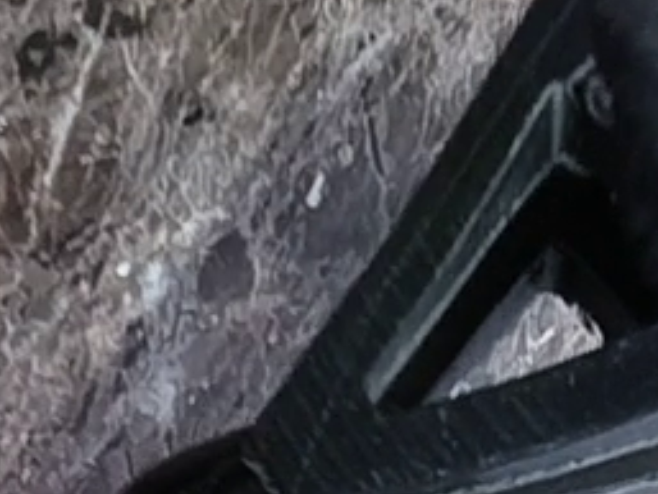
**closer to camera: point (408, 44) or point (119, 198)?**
point (119, 198)

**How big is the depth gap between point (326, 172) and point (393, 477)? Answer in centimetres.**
about 10.9 cm

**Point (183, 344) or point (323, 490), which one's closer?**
point (323, 490)

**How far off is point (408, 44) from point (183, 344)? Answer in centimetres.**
about 9.0 cm

